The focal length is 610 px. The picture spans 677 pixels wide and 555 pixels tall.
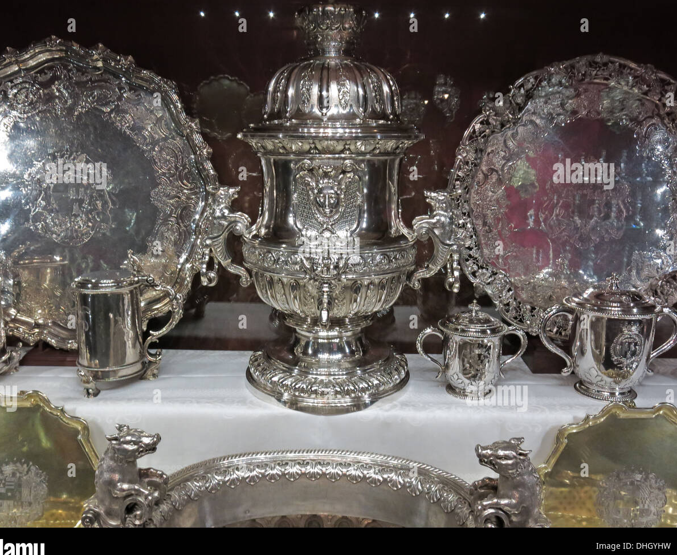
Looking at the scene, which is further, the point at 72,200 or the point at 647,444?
the point at 72,200

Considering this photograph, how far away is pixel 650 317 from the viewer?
3.75 feet

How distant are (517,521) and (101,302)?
0.84m

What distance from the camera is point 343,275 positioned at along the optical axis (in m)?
1.11

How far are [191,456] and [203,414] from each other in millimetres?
87

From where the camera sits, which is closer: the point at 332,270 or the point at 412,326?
the point at 332,270

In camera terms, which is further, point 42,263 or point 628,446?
point 42,263

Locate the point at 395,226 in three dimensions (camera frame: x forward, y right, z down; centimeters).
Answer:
(121, 11, -10)

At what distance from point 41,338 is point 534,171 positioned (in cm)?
115

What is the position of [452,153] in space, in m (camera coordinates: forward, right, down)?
(1.40, 0.26, -0.28)

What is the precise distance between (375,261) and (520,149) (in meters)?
0.46

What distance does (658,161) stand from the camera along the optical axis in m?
1.32

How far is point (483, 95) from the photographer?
4.47 ft

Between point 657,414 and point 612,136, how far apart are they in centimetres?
59

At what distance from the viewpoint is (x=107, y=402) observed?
3.86ft

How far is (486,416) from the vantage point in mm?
1155

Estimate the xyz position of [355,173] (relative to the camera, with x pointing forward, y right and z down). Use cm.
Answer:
(112, 3, -19)

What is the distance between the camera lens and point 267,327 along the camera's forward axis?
4.92 ft

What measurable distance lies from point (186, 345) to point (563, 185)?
95 centimetres

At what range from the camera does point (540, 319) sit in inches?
53.5
